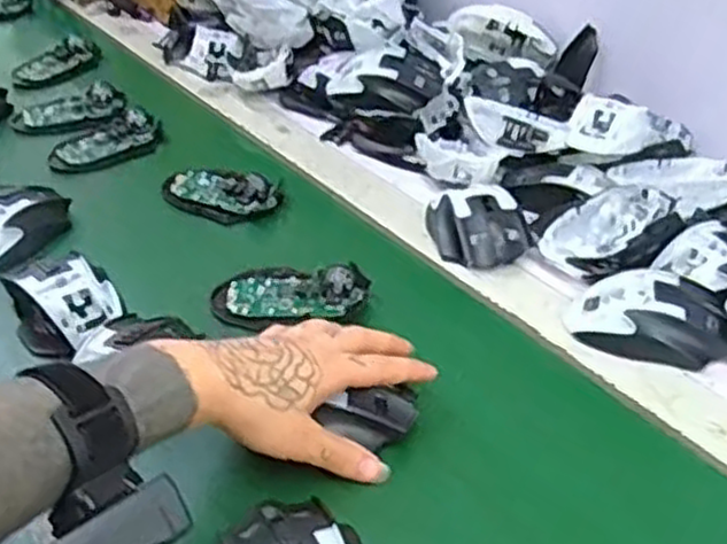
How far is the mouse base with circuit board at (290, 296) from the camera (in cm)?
64.1
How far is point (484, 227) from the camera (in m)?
0.67
